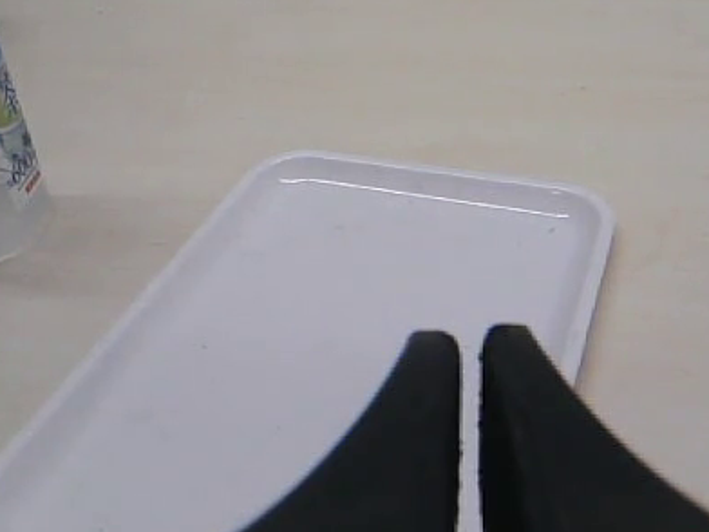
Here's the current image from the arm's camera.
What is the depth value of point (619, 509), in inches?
I'd say 3 inches.
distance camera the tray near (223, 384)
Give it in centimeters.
39 centimeters, roughly.
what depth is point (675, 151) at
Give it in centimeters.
It's about 48 centimeters away.
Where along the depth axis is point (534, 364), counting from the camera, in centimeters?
Approximately 10 centimeters.
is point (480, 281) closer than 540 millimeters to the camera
yes
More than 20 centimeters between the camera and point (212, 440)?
yes
